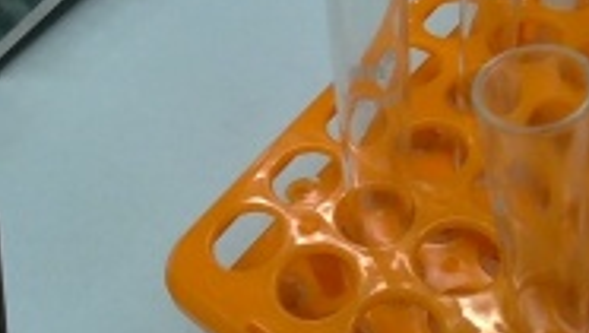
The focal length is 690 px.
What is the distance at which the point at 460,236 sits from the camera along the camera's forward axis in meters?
0.155

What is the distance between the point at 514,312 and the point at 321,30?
183mm

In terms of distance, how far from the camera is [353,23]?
0.402 ft

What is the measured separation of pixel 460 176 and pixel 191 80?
0.155 meters

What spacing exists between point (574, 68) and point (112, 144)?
8.56 inches

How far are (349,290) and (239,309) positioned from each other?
0.083 ft

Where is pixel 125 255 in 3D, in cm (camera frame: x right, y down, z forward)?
(-5.9, 3.1, 23.7)

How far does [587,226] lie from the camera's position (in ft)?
0.354

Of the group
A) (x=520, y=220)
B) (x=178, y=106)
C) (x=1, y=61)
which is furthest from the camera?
(x=1, y=61)

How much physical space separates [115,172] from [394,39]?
0.166 metres

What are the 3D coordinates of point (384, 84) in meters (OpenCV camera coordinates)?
(0.017, -0.016, 0.132)

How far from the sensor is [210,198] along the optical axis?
245 mm

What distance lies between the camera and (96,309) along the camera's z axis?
225 mm

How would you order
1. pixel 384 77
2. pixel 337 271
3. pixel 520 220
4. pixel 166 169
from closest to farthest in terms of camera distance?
pixel 520 220
pixel 384 77
pixel 337 271
pixel 166 169

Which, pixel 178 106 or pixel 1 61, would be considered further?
pixel 1 61

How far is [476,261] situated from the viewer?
151 mm

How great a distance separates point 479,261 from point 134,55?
0.688 ft

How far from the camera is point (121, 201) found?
0.834ft

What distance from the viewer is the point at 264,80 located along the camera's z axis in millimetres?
278

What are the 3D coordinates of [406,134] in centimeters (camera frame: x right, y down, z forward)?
(2.4, -0.7, 14.7)

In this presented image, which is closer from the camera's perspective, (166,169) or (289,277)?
(289,277)

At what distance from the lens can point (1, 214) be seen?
266 mm

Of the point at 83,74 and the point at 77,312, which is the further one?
the point at 83,74
